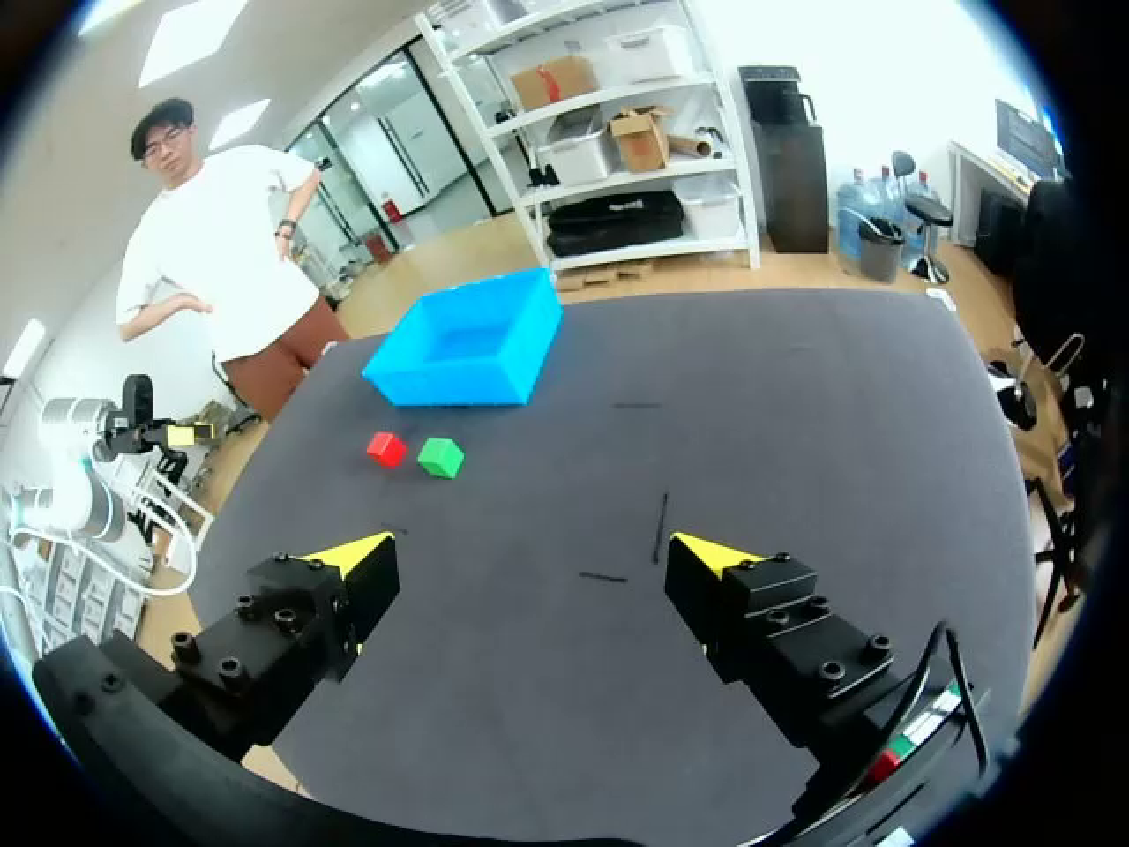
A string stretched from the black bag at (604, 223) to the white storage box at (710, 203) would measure 564 millimeters.
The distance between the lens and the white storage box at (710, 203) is 1392 millimeters.
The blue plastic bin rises 73 millimeters from the tabletop.
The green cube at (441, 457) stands 28 millimeters high.
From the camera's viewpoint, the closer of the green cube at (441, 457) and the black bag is the green cube.
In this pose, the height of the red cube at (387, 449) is 29 millimeters.
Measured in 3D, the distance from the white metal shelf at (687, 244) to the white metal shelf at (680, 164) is 411 millimeters.
